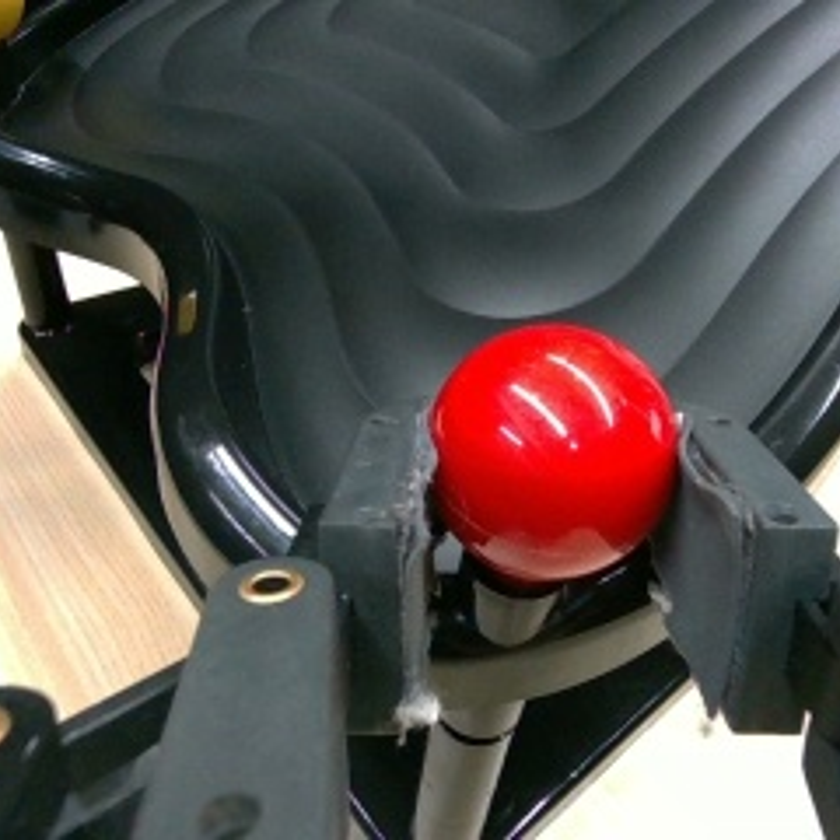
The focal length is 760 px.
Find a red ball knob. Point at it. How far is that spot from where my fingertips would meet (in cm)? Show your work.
Where the fingertips would meet: pixel (538, 478), depth ~ 11.2 cm
Red ball knob: pixel (554, 418), depth ~ 8.3 cm
Forward = object depth - fingertip depth = 8.3 - 11.2 = -2.9 cm
Right of the fingertips ~ -0.1 cm
Down from the fingertips ~ -0.9 cm
Straight-line distance = sqrt(forward**2 + right**2 + down**2) = sqrt((-2.9)**2 + (-0.1)**2 + (-0.9)**2) = 3.0 cm
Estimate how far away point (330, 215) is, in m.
0.178
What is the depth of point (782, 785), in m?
0.217
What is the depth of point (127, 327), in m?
0.318
